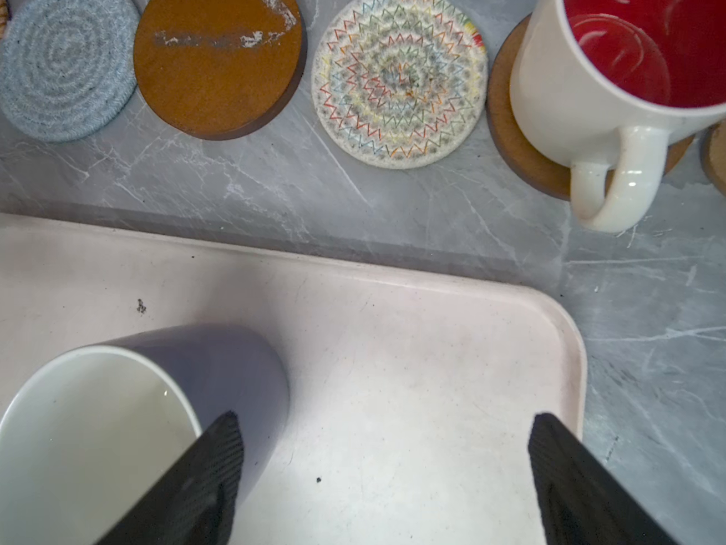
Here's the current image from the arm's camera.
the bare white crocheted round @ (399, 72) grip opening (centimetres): 10.6
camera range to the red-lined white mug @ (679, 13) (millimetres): 172
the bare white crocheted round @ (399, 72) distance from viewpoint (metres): 0.220
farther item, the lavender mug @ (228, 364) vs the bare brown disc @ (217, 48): bare brown disc
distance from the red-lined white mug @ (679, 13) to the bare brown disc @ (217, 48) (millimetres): 246
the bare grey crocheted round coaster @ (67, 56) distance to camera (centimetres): 24.6
